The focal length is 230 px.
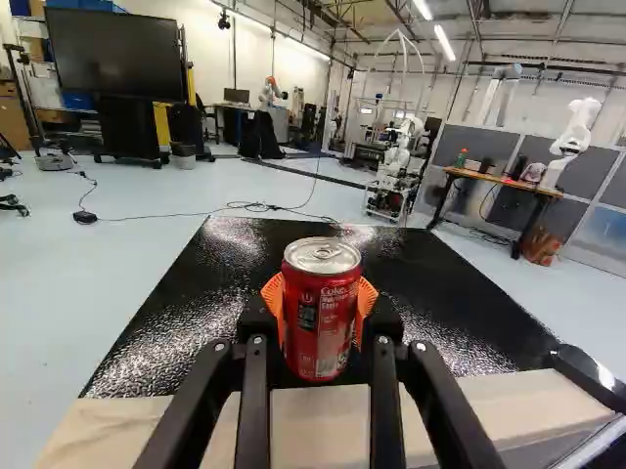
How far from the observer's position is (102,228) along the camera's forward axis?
1.83 meters

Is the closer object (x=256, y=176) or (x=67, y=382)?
(x=67, y=382)

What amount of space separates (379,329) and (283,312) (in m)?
0.07

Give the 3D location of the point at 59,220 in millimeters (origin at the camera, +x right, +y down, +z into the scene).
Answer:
(-2147, -208, 1842)

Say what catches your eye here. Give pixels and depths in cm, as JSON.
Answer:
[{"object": "upright red can", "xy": [322, 323], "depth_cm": 16.1}]

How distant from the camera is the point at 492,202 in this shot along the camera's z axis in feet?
9.46

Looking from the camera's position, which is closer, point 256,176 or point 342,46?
point 256,176

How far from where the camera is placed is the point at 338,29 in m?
6.90

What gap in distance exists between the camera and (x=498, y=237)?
116.04 inches

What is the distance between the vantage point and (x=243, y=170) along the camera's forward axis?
4.23 m

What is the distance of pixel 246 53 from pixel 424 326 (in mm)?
8057

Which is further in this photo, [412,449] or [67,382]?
[67,382]

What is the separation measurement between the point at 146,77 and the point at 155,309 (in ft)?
12.91

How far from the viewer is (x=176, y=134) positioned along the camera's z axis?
13.355 feet

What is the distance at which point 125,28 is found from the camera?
2588 mm

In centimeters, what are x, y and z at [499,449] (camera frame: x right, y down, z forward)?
(13.6, 15.8, 17.5)

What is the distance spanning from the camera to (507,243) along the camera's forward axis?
2.83 m

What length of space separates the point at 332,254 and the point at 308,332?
2.26 inches
